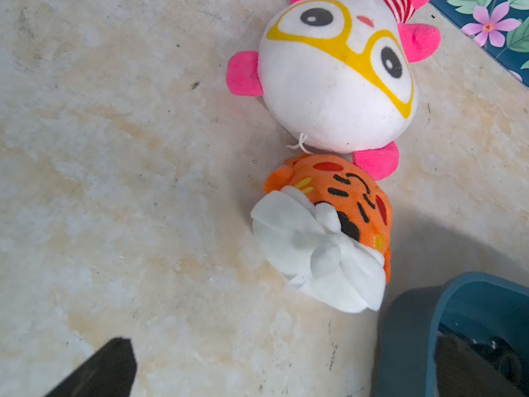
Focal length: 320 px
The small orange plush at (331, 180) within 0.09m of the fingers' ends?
no
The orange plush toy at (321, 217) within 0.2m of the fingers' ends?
yes
